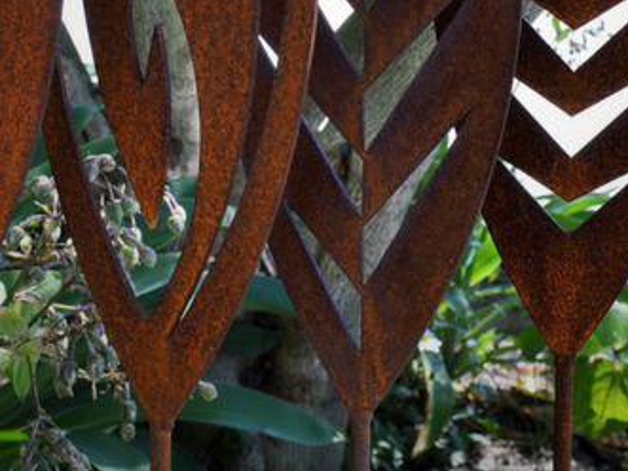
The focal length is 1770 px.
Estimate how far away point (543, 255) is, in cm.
102.7
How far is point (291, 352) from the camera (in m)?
1.906
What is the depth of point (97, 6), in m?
0.976
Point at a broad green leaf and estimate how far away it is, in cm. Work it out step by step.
Pixel: (258, 416)
Edge pixels: (188, 401), (340, 435)
Size in pixels = √((340 − 188)² + (435 − 401)²) = 156 px
Actual size ≈ 14.1 cm
Distance = focal length × actual size ÷ size in pixels = 1770 × 14.1 ÷ 156 = 160.0 cm
